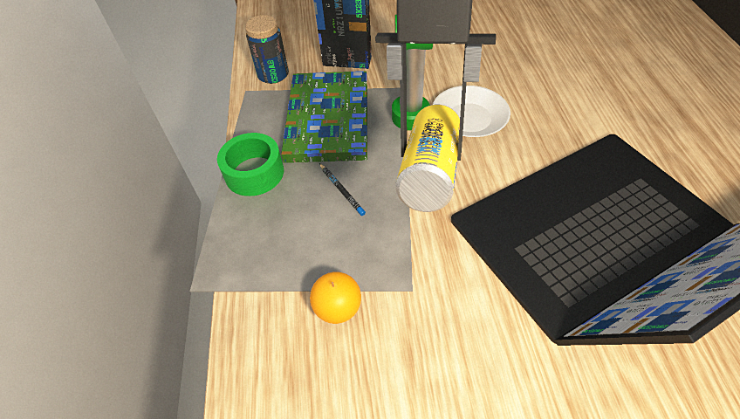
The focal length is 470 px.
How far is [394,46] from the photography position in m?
0.41

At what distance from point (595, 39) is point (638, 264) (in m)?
0.58

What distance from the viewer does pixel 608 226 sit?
0.72 metres

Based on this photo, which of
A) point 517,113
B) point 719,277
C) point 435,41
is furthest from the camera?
point 517,113

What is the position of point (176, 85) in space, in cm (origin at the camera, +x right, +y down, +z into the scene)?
(-94.4, -60.7, 230.7)

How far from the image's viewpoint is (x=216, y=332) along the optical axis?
2.148 feet

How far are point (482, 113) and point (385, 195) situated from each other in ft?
0.89

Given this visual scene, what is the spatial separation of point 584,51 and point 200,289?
89.4cm

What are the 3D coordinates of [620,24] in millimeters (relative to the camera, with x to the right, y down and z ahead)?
(563, -414, 1060)

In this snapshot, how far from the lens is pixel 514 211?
2.442 ft

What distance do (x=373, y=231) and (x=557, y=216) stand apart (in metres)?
0.29

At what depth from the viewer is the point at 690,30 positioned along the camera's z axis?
1036mm

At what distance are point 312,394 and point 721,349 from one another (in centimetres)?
53.1

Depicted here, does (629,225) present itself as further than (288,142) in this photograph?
No

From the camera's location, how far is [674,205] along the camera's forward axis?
0.74 m

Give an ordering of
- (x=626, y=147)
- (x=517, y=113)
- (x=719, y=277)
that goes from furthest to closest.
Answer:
(x=517, y=113), (x=626, y=147), (x=719, y=277)

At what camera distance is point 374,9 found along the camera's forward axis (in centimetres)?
114.1

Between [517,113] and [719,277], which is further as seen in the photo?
[517,113]

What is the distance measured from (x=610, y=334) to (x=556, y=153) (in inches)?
15.64

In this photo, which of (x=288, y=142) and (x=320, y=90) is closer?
(x=288, y=142)

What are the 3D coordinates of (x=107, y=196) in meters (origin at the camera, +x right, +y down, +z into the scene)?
(-0.628, -0.030, 1.131)

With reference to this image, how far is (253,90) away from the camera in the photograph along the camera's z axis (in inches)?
38.26

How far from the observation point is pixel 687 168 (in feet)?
2.62
